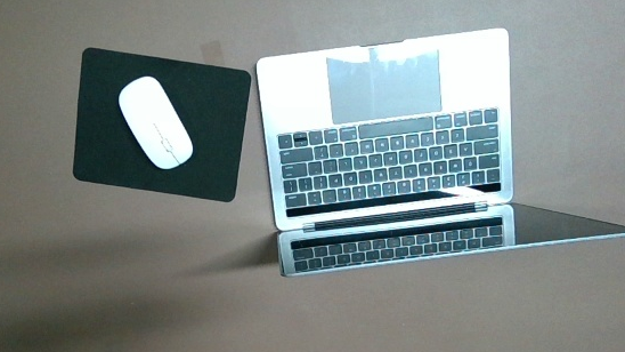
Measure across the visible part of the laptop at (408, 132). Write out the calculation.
Actual size ≈ 30.3 cm
Edges: (266, 150), (510, 120)
Apparent size = √((510 − 266)² + (150 − 120)²) = 246 px
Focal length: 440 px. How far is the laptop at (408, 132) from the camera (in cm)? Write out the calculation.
Distance = focal length × actual size / apparent size = 440 × 30.3 / 246 = 54.2 cm
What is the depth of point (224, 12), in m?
0.52
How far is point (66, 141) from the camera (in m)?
0.55
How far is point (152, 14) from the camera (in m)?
0.52
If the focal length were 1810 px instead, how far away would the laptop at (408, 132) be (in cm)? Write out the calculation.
Distance = focal length × actual size / apparent size = 1810 × 30.3 / 246 = 222.9 cm
